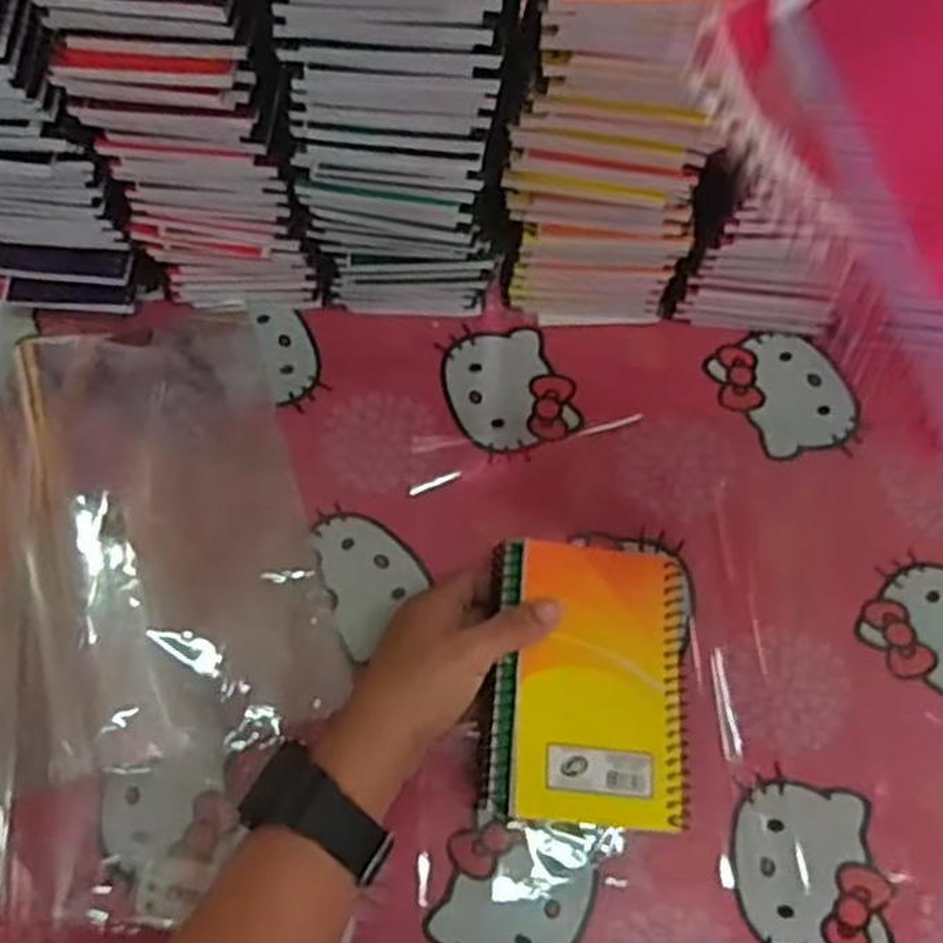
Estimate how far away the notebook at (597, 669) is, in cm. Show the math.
Endpoints: (584, 543), (584, 829)
Actual size ≈ 13.9 cm
Size in the image = 829 - 543 = 286 px
Focal length ≈ 880 px
Depth = focal length · actual size / size in the image = 880 · 13.9 / 286 = 42.8 cm
